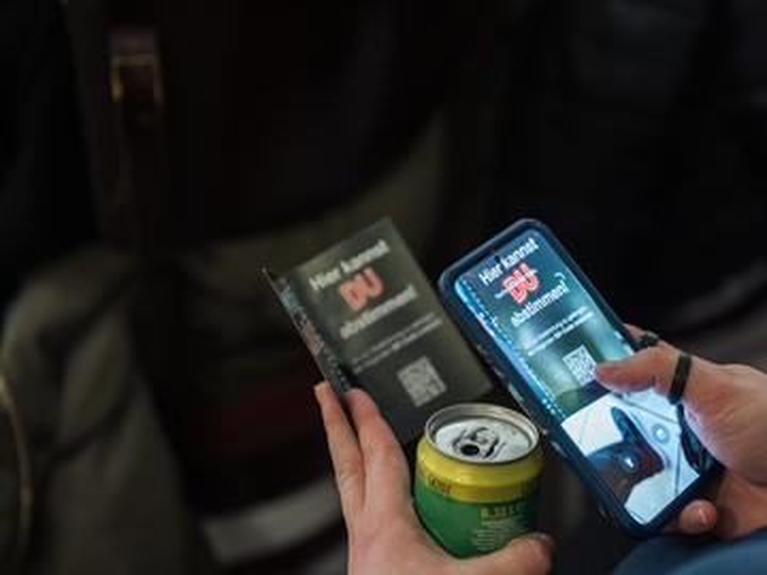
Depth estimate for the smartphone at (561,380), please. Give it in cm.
roughly 117.5 centimetres

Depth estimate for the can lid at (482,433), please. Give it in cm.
roughly 116.3 centimetres

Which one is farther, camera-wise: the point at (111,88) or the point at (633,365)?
the point at (111,88)

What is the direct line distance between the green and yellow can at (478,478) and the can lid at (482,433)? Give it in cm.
roughly 4.4 centimetres

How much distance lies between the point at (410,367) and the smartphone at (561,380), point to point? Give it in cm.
roughly 10.0 centimetres

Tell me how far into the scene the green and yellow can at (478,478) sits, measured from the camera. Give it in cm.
roughly 112.4 centimetres

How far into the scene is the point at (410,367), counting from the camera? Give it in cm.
roughly 123.5 centimetres

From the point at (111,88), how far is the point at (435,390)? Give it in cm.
roughly 34.9 centimetres

